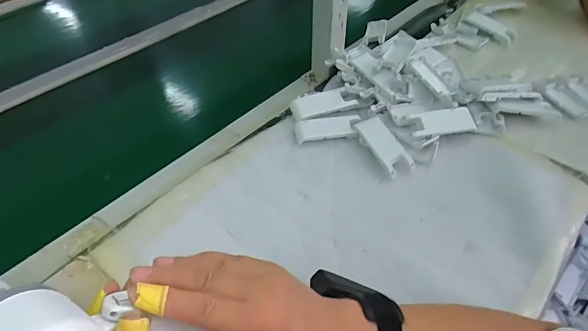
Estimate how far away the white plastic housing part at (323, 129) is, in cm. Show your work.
Edges: (294, 128), (360, 119)
Physical span ≈ 10.0 cm
Span in the image = √((360 − 294)² + (128 − 119)²) = 67 px
Focal length ≈ 400 px
Depth = focal length × physical span ÷ span in the image = 400 × 10.0 ÷ 67 = 59.7 cm
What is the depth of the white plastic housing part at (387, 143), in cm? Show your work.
Edges: (369, 118), (412, 170)
Physical span ≈ 9.5 cm
Span in the image = √((412 − 369)² + (170 − 118)²) = 67 px
Depth = focal length × physical span ÷ span in the image = 400 × 9.5 ÷ 67 = 56.7 cm
